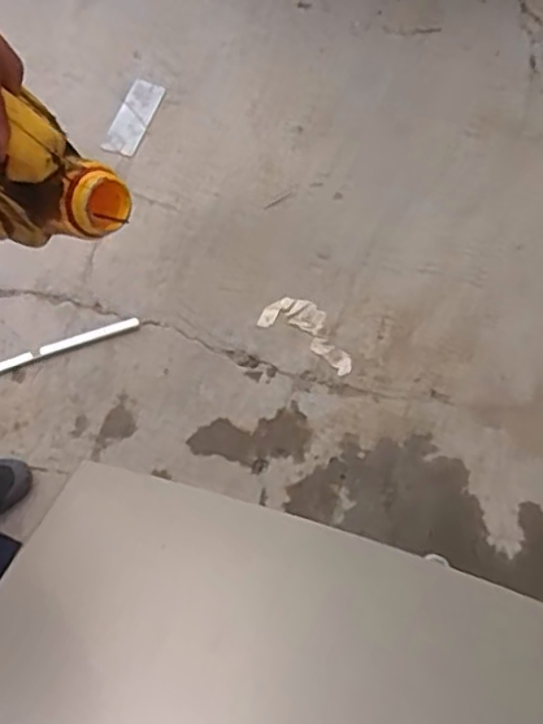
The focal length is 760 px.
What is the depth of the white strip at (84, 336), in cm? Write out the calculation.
Opposite edges: (38, 353), (140, 321)
Real span ≈ 20.5 cm
Apparent span = √((140 - 38)² + (353 - 321)²) = 107 px
Distance from the camera = focal length · real span / apparent span = 760 · 20.5 / 107 = 145.6 cm
